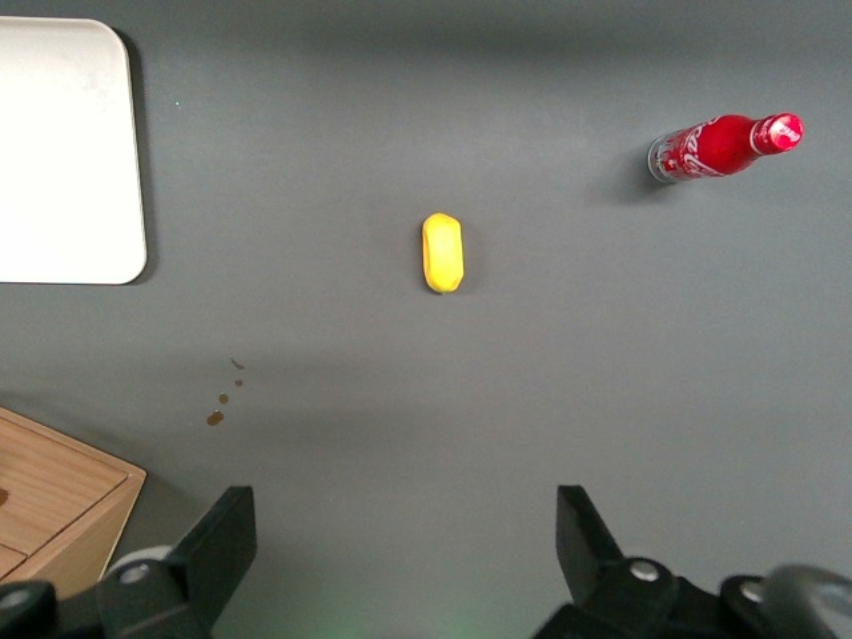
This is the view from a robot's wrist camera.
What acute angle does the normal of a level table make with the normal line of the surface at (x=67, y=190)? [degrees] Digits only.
0

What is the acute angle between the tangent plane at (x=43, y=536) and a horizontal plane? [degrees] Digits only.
88

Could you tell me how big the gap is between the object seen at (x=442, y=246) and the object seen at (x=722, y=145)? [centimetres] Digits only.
21

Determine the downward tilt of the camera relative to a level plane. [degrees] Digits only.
78

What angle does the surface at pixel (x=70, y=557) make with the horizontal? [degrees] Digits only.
90

